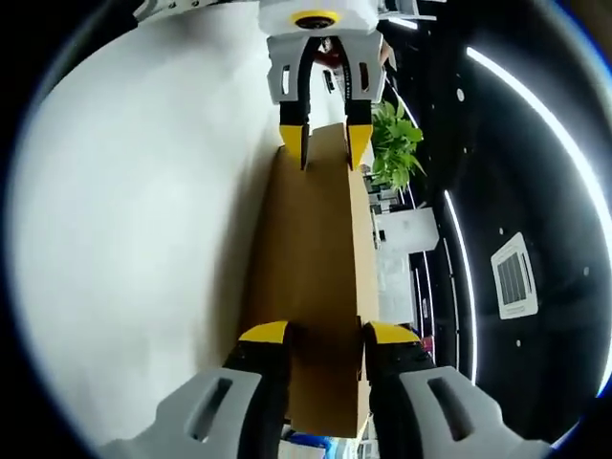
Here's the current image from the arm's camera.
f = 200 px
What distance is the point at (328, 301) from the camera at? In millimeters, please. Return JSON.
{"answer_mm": 122}
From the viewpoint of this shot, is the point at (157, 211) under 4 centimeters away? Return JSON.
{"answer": false}
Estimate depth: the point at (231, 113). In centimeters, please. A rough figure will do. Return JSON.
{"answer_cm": 16}
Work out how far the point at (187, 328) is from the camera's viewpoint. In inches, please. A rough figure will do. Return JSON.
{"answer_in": 4}
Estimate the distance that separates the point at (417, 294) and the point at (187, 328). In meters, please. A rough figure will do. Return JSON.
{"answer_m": 6.30}
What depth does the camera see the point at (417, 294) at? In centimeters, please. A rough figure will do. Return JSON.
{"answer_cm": 534}
